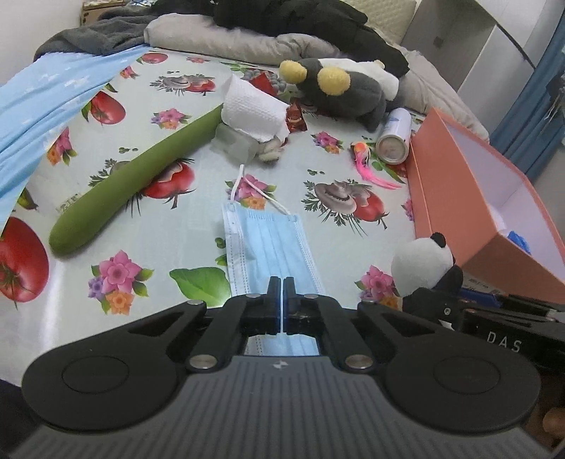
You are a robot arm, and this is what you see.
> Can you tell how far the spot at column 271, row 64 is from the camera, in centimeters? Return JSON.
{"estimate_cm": 58.2}
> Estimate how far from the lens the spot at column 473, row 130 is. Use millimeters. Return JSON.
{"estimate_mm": 796}
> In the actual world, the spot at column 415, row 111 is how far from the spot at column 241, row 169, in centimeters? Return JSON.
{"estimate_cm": 69.1}
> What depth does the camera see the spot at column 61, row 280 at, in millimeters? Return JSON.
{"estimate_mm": 167}
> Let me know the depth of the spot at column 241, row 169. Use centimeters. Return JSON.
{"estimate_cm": 31.9}
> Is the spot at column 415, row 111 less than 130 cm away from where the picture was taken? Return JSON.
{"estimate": true}
